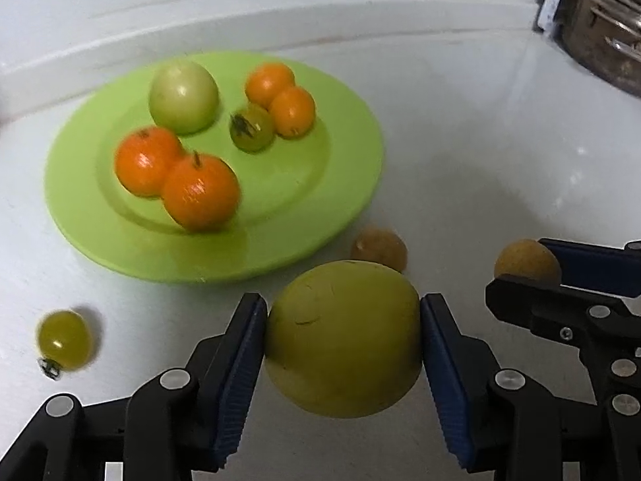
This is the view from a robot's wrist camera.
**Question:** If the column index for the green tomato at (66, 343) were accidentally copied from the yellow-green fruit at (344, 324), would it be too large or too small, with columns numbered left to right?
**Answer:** too large

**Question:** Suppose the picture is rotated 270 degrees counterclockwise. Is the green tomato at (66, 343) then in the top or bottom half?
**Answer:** top

